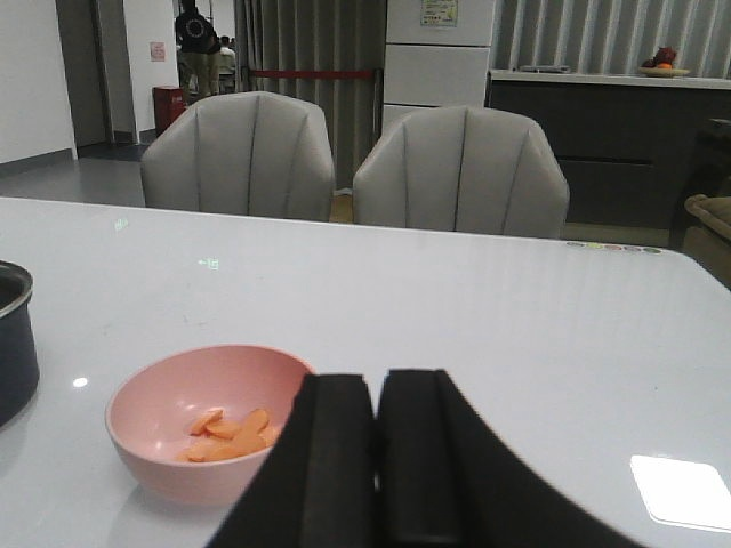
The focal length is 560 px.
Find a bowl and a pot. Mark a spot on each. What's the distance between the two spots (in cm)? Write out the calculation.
Bowl: pixel (155, 405), depth ≈ 39.7 cm
Pot: pixel (18, 364), depth ≈ 41.9 cm
Difference in the image plane ≈ 11.2 cm
Depth difference = 41.9 − 39.7 = 2.2 cm
Distance = √(difference in the image plane² + depth difference²) = √(11.2² + 2.2²) = 11.4 cm
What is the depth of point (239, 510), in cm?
7.4
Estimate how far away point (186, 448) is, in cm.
39.1
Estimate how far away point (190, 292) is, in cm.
66.0
